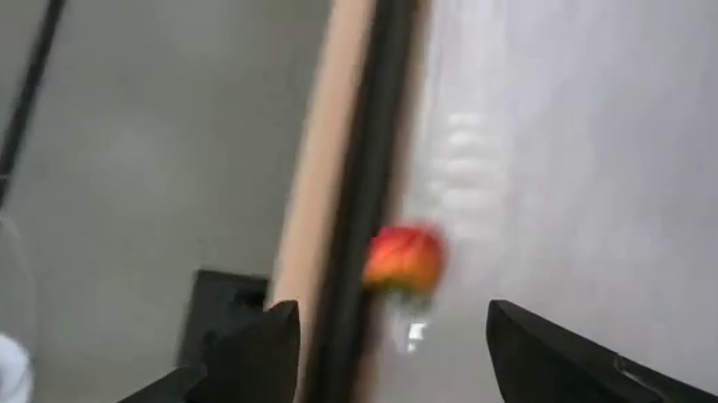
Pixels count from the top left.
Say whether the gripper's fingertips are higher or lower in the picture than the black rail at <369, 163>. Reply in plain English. In the picture, the gripper's fingertips appear lower than the black rail at <369, 163>.
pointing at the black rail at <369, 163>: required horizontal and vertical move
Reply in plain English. In its own frame, the gripper should go toward the black rail at <369, 163> by 0.003 m to the left and 0.025 m up.
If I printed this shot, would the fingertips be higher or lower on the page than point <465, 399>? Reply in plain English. The fingertips are higher in the shot.
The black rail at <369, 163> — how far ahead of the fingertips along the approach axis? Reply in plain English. Depth-wise, along the approach, the black rail at <369, 163> lies in front of the fingers by 0.089 m.
